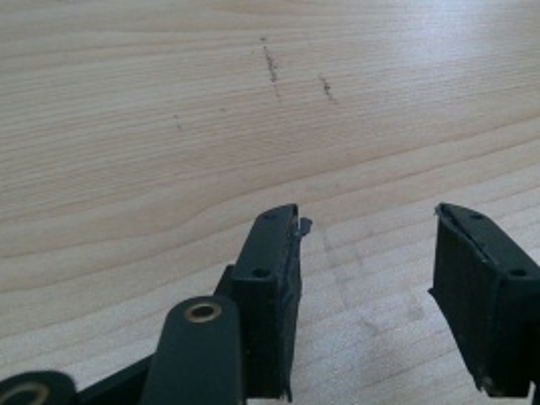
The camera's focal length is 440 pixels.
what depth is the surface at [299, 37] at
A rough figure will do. about 21 centimetres
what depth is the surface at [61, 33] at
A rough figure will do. about 21 centimetres
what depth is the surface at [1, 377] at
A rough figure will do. about 13 centimetres
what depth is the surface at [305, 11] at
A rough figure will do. about 22 centimetres
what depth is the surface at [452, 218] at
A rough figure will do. about 9 centimetres
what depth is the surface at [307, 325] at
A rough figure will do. about 14 centimetres
